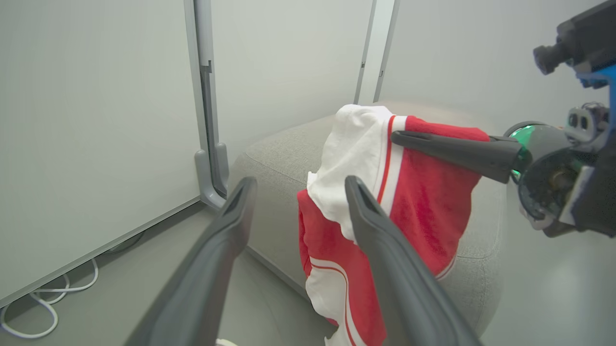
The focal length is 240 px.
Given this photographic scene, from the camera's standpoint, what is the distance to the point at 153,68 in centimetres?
55.5

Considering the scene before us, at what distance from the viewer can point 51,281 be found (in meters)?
0.546

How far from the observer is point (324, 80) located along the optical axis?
119.8 cm

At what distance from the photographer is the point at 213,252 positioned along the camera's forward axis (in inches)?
2.70

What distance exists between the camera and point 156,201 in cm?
67.2

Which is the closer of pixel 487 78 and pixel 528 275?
pixel 528 275

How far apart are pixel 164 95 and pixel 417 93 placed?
4.050ft

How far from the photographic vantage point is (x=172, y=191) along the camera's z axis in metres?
0.706

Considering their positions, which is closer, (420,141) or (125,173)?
(420,141)

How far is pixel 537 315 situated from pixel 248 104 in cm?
105.6

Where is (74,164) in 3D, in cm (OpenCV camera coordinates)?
(-50.2, -0.3, 48.1)

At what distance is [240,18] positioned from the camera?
70.0 cm

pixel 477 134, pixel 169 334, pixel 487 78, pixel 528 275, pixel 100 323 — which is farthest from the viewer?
pixel 487 78

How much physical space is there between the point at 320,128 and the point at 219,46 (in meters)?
0.382

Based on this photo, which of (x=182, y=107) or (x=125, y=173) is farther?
(x=182, y=107)

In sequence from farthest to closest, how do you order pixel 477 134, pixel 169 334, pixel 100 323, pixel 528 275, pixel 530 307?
pixel 528 275 > pixel 530 307 > pixel 100 323 > pixel 477 134 > pixel 169 334

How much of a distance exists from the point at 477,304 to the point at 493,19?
48.00 inches

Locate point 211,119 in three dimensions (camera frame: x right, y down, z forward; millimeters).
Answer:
(-308, -146, 745)

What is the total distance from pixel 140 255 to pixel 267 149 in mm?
506

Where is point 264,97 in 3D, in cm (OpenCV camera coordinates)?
(-16.9, -26.5, 90.5)

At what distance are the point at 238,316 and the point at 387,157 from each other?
551 millimetres

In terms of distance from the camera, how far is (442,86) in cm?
121.4

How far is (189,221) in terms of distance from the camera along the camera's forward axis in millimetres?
803
